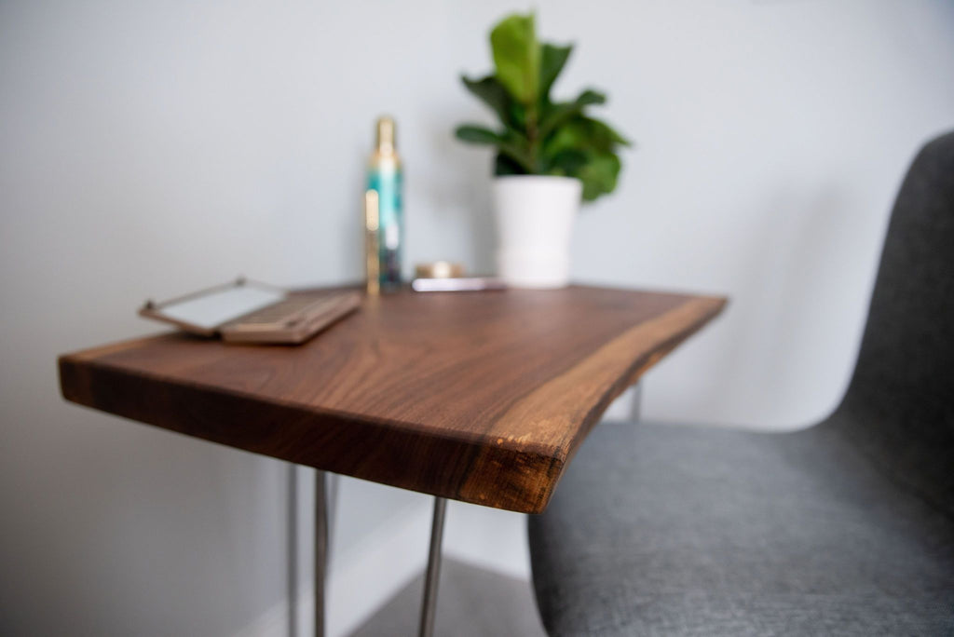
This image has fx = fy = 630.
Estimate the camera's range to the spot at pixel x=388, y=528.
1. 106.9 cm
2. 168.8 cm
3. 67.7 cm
1. 106.9 cm

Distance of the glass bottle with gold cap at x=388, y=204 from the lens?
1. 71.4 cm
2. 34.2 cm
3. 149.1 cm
1. 71.4 cm

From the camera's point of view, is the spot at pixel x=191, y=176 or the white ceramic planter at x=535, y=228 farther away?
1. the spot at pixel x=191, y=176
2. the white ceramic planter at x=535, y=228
2. the white ceramic planter at x=535, y=228

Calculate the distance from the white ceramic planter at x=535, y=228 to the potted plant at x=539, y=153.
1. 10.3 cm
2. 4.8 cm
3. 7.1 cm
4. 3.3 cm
1. 10.3 cm

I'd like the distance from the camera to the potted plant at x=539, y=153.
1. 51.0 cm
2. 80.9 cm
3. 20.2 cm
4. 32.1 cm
2. 80.9 cm

